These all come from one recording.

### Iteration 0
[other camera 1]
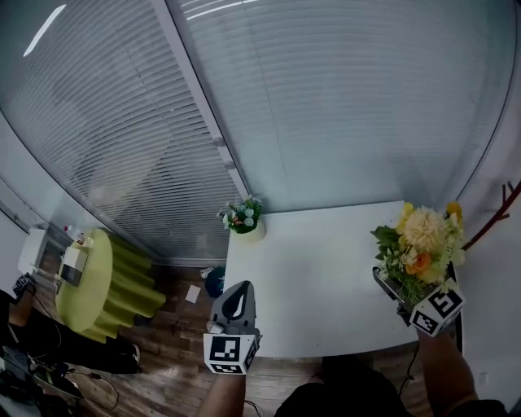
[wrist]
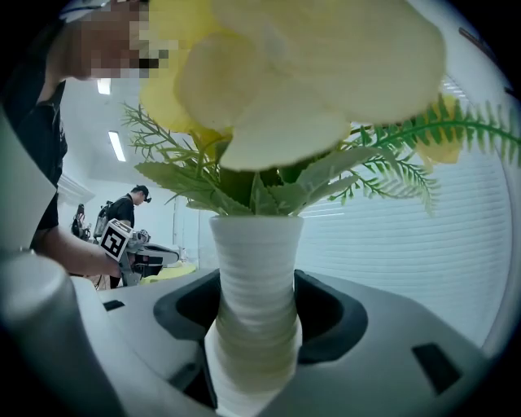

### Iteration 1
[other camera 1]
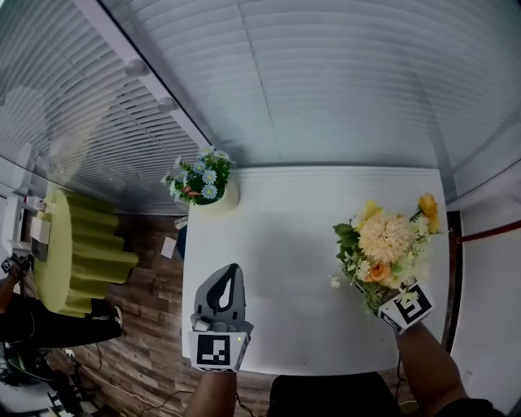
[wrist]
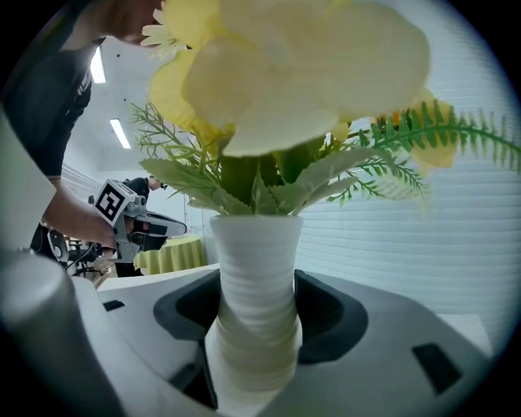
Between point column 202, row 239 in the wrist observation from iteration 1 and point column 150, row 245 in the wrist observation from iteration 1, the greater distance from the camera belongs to point column 202, row 239 in the wrist observation from iteration 1.
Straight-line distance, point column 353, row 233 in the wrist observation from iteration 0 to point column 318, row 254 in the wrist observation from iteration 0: 14.8 centimetres.
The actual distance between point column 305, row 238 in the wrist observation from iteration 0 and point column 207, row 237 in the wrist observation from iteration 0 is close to 97.6 centimetres.
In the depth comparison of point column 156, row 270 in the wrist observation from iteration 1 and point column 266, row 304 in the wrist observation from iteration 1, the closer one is point column 266, row 304 in the wrist observation from iteration 1.
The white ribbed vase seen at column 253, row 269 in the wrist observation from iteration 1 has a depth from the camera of 6.2 centimetres.
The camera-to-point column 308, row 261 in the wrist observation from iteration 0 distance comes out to 43.5 centimetres.
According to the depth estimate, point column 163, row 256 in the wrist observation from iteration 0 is 23.9 centimetres from the camera.
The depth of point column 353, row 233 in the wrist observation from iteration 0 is 32.9 centimetres.
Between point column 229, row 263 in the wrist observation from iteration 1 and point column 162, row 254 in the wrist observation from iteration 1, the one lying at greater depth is point column 162, row 254 in the wrist observation from iteration 1.
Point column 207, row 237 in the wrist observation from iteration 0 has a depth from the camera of 111.9 centimetres.
